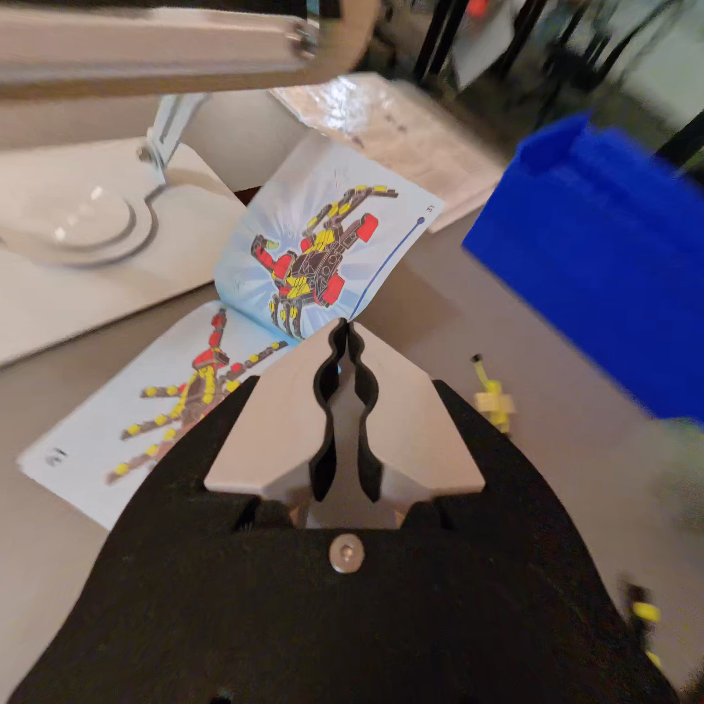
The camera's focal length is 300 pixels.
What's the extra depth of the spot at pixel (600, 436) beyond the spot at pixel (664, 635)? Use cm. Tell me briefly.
I'd say 6.6 cm.
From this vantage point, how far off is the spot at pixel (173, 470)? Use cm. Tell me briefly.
Estimated at 6.7 cm.
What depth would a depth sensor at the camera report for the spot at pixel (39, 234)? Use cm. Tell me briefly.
Estimated at 18.8 cm.
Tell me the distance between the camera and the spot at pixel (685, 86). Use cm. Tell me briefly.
Roughly 383.2 cm.
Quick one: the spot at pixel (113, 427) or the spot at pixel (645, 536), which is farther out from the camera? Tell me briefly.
The spot at pixel (645, 536) is the more distant one.
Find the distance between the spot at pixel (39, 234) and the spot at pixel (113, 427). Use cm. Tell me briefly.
Roughly 13.9 cm in a straight line.
